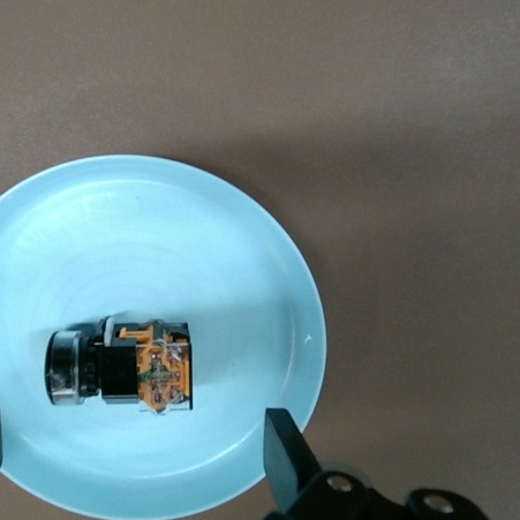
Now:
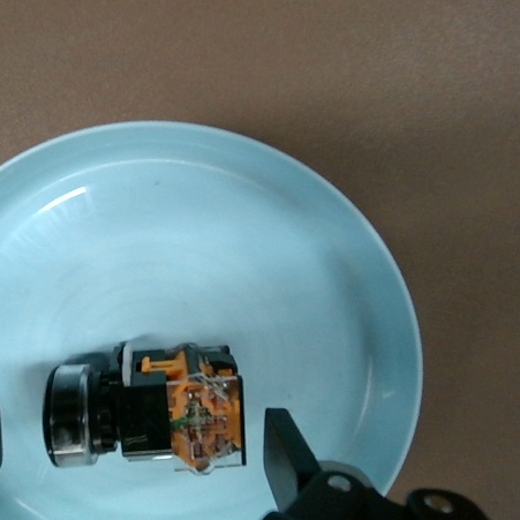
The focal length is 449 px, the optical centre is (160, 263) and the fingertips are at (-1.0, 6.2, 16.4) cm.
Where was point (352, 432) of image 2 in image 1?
[279, 391]
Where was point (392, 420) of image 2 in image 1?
[306, 381]
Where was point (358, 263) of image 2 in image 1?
[284, 265]
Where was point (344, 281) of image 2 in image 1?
[274, 279]
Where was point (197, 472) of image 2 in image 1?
[156, 413]
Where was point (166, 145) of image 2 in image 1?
[145, 171]
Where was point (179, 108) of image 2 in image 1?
[156, 142]
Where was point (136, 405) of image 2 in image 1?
[113, 361]
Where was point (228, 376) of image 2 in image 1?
[182, 343]
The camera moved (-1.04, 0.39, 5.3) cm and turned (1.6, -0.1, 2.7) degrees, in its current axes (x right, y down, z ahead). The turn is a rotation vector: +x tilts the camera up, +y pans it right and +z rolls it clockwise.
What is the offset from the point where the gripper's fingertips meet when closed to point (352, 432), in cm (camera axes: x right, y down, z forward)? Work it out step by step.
Match in image 1: (279, 391)
Lens distortion: small
Corrected for the turn = (279, 391) rotated by (-1.6, 0.1, -2.7) degrees = (287, 399)
Shift in x = 287 - 352 = -65 px
Pixels from centre = 287 - 160 = 127 px
Depth = (focal length * move right - pixels from centre * move ahead) / shift = (449 * (-1.04) - 127 * 5.3) / (-65) = (-466.96 - 673.1) / (-65) = -1140.06 / (-65) = 17.5 cm
Right of the camera: about 7.6 cm
Down from the camera: about 6.7 cm
From the fingertips = (right, down, depth) - fingertips = (7.6, 6.7, 17.5) - (-1.0, 6.2, 16.4) = (8.6, 0.5, 1.1) cm
Between the fingers? no
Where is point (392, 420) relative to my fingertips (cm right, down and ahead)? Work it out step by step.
Match in image 1: (306, 381)
Lens distortion: small
Corrected for the turn = (306, 381) rotated by (-1.6, 0.1, -2.7) degrees = (314, 387)
Shift in x = 314 - 392 = -78 px
Pixels from centre = 314 - 160 = 154 px
Depth = (focal length * move right - pixels from centre * move ahead) / shift = (449 * (-1.04) - 154 * 5.3) / (-78) = (-466.96 - 816.2) / (-78) = -1283.16 / (-78) = 16.5 cm
Right of the camera = (x - centre x) * depth / focal length = (392 - 160) * 16.5 / 449 = 8.5 cm
Down from the camera = (y - centre y) * depth / focal length = (420 - 263) * 16.5 / 449 = 5.8 cm
From the fingertips = (right, down, depth) - fingertips = (8.5, 5.8, 16.5) - (-1.0, 6.2, 16.4) = (9.5, -0.4, 0.1) cm
Between the fingers? no
